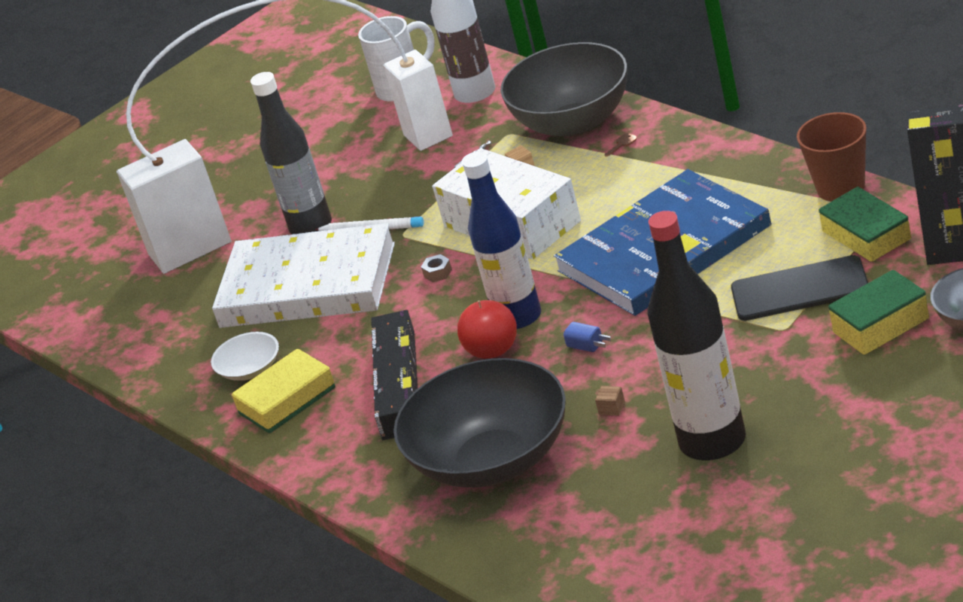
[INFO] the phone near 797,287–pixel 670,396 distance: 0.30m
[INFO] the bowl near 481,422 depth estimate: 2.76m
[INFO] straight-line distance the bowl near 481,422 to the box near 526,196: 0.37m
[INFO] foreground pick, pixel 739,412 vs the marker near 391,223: pixel 739,412
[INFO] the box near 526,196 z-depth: 3.00m
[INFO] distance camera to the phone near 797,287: 2.82m
